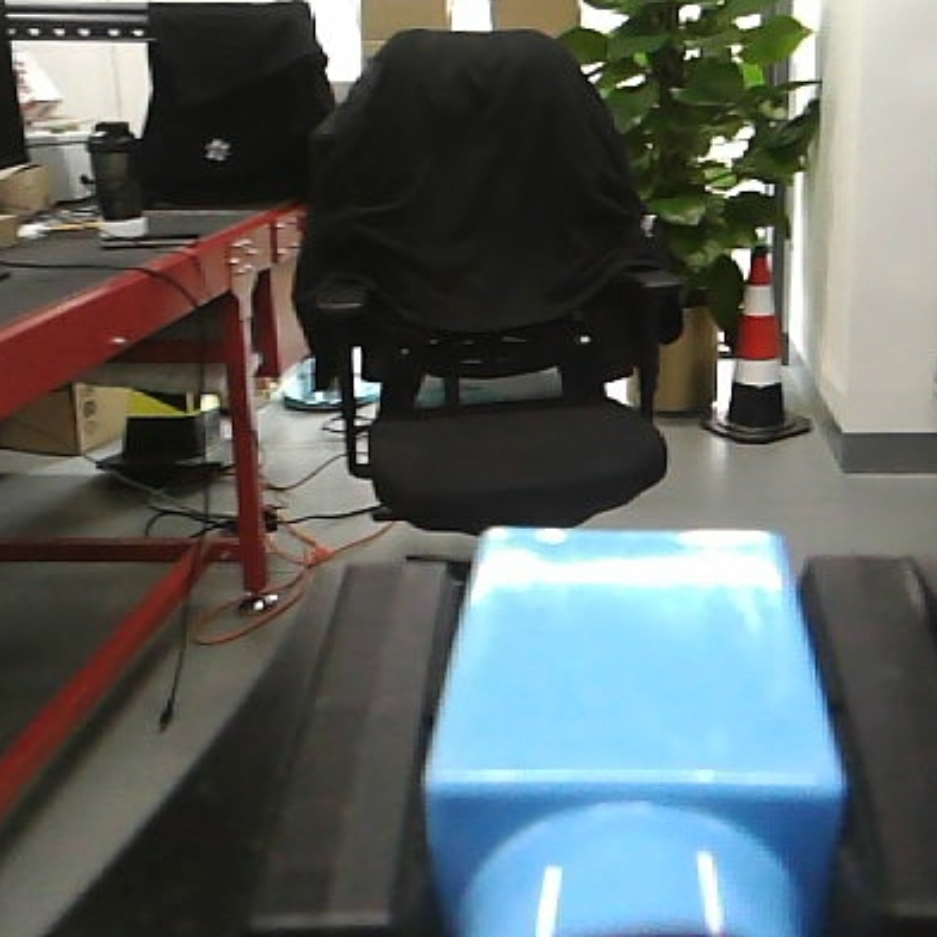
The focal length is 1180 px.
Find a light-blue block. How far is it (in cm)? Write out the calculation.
Pixel: (634, 775)
Opposite edges: (436, 732), (830, 732)
Size in the image = 830 - 436 = 394 px
Real size ≈ 2.8 cm
Depth = focal length · real size / size in the image = 1180 · 2.8 / 394 = 8.4 cm
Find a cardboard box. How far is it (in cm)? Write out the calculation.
Pixel: (507, 10)
Opposite edges: (493, 14), (579, 14)
Size in the image = 579 - 493 = 86 px
Real size ≈ 23.6 cm
Depth = focal length · real size / size in the image = 1180 · 23.6 / 86 = 323.8 cm
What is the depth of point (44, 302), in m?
1.662
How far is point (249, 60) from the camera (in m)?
2.401
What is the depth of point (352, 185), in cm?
217.1
